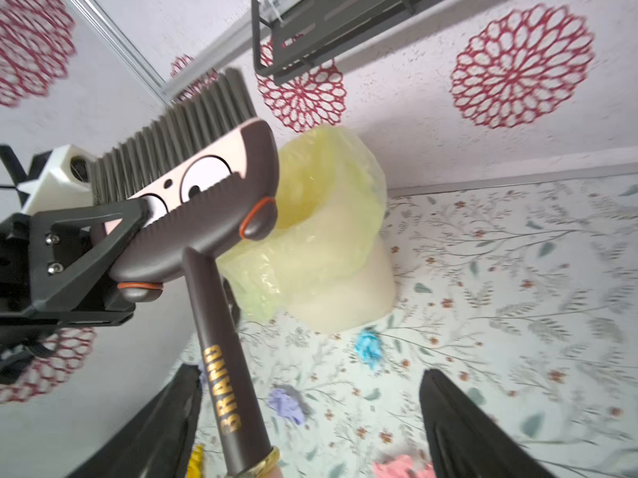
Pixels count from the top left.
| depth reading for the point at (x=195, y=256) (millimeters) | 165 |
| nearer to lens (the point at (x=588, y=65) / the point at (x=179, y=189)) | point at (x=179, y=189) |
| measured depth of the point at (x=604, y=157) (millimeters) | 443 |
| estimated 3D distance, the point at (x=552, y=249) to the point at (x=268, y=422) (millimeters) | 523 |
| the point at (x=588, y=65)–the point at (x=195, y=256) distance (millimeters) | 539 |
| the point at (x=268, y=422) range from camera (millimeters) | 472 |
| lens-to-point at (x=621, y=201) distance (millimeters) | 389 |
